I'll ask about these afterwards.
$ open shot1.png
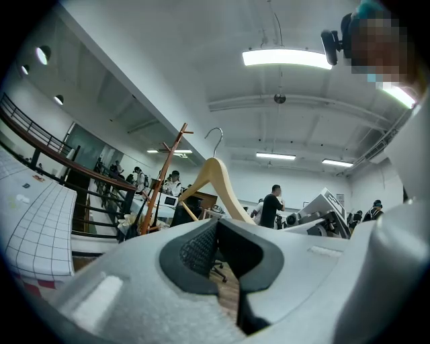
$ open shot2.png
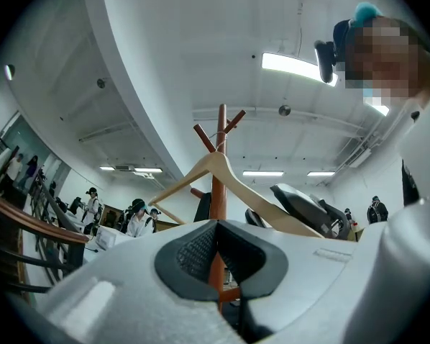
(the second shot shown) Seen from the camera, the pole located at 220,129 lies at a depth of 0.32 metres.
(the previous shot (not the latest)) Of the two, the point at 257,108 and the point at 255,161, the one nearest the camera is the point at 257,108.
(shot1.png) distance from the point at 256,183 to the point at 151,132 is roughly 5.35 metres
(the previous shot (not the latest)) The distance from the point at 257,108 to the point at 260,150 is 1.60 metres.
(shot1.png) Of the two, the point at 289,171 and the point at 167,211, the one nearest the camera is the point at 167,211.
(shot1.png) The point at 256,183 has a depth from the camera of 3.99 metres.
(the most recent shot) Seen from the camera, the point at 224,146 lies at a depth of 0.27 metres.
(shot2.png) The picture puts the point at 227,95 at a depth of 1.89 metres.
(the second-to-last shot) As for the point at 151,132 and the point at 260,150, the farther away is the point at 151,132.
